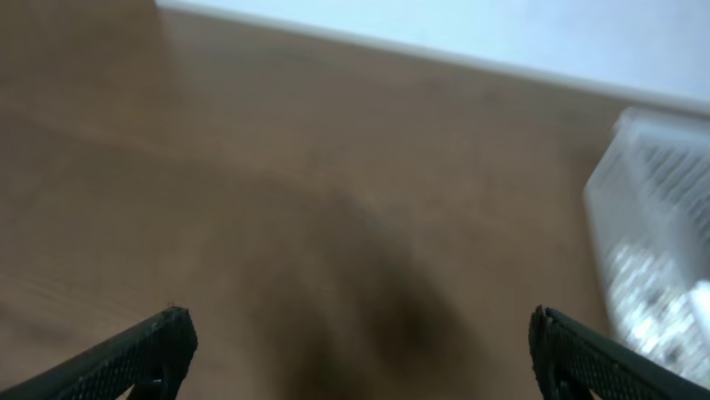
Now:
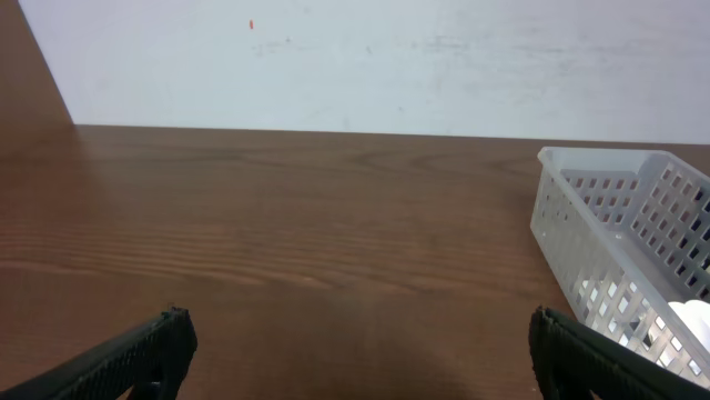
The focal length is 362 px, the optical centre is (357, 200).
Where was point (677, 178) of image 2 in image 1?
out of view
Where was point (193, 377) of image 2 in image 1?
[273, 261]
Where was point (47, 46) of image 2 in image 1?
out of view
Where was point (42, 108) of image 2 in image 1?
out of view
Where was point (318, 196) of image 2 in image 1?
[386, 118]
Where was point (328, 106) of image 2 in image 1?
[408, 21]
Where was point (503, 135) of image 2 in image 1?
[585, 79]
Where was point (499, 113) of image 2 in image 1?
[589, 56]
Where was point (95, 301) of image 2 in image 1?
[194, 186]
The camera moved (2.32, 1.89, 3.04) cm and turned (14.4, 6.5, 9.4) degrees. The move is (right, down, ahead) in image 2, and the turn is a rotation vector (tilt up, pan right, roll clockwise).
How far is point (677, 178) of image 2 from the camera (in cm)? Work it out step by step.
Match in image 1: out of view, so can't triangulate
Depth ≈ 33.0 cm
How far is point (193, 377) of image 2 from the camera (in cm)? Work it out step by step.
Match in image 1: (273, 261)
Lens distortion: small
With the camera's turn undone = (273, 261) rotated by (-14.4, -6.5, -9.4) degrees = (240, 383)
Disparity in x = 240 − 193 = 47 px
Pixels from centre = 240 − 357 = -117 px
Depth = (focal length × move right − pixels from centre × move ahead) / disparity = (362 × 2.32 − (-117) × 3.04) / 47 = (839.84 − (-355.68)) / 47 = 1195.52 / 47 = 25.4 cm
